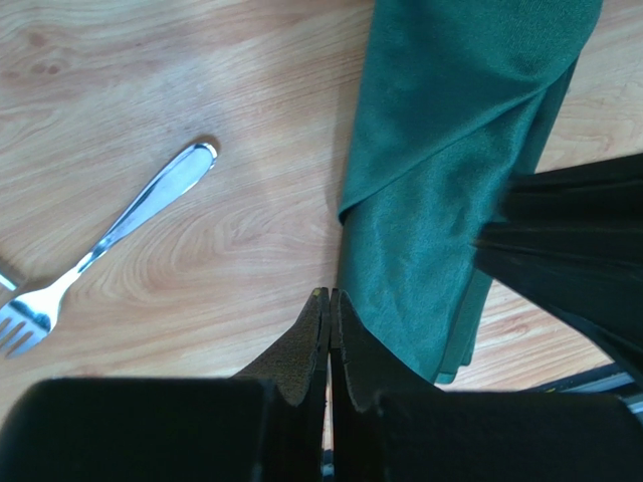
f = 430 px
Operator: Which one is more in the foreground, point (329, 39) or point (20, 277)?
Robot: point (329, 39)
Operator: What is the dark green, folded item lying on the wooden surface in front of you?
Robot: A folded cloth
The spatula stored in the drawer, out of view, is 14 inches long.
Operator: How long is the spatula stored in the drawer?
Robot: The spatula in the drawer is 14 inches long.
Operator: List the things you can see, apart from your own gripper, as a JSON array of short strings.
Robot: ["fork", "green cloth", "wooden surface"]
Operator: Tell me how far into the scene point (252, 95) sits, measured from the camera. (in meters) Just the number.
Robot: 0.190
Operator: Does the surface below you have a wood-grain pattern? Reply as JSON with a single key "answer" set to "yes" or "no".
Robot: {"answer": "yes"}
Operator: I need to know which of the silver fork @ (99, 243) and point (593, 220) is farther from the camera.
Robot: silver fork @ (99, 243)
